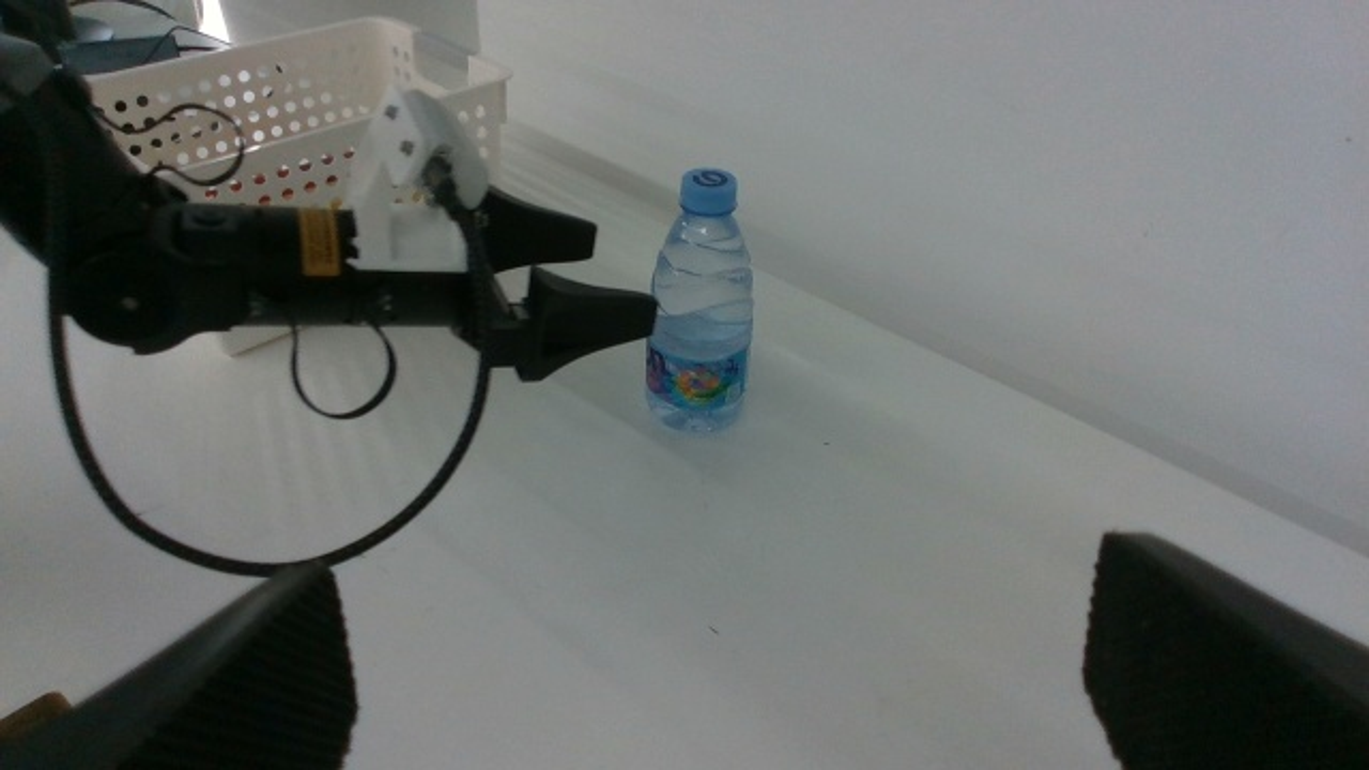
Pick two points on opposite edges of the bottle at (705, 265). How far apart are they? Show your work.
True span ≈ 16.6 cm
Endpoints: (693, 431), (712, 169)
Span in pixels = √((712 − 693)² + (431 − 169)²) = 263 px
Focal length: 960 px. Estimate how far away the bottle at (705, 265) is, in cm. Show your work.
Depth = focal length × true span / span in pixels = 960 × 16.6 / 263 = 60.6 cm
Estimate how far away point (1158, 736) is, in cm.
10.4
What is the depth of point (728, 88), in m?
0.79
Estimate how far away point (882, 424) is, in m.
0.64
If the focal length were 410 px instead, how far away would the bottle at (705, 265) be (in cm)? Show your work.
Depth = focal length × true span / span in pixels = 410 × 16.6 / 263 = 25.9 cm
